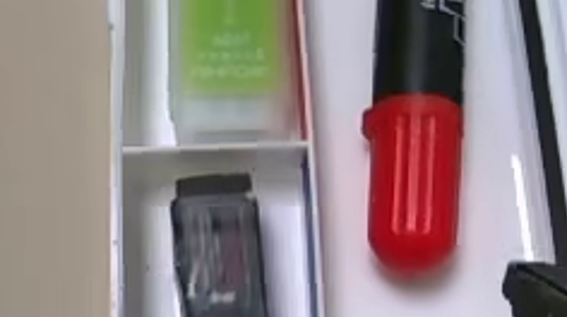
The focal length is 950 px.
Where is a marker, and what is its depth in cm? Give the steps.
Location: (412, 126)
Edge pixels: (377, 0), (463, 3)
Apparent size = √((463 − 377)² + (3 − 0)²) = 86 px
Physical size ≈ 1.7 cm
Depth = focal length × physical size ÷ apparent size = 950 × 1.7 ÷ 86 = 18.8 cm
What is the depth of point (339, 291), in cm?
17.9
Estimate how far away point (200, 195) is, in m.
0.181
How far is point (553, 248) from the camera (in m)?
0.178
